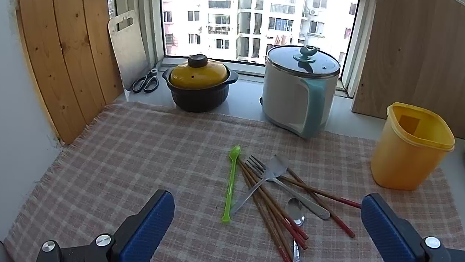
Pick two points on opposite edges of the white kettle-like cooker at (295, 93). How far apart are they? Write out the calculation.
Physical span: about 19.2 cm
Edges: (287, 130), (307, 45)
Apparent span = sqrt((307 - 287)^2 + (130 - 45)^2) = 87 px
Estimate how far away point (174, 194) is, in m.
0.357
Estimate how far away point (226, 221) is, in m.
0.328
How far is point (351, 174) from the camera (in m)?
0.424
